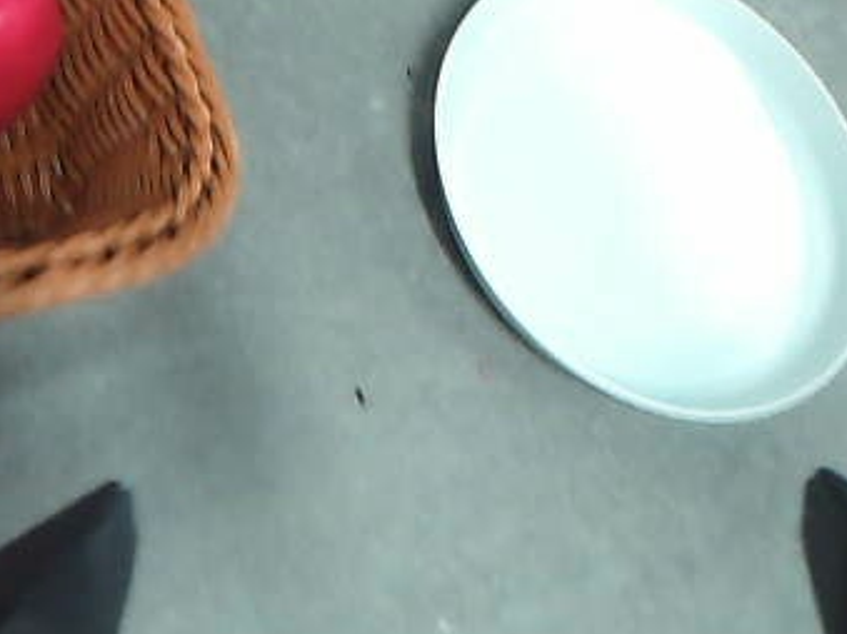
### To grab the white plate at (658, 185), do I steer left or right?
From what I can see, right.

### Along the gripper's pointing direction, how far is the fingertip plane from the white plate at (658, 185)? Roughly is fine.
About 12 in along the axis.

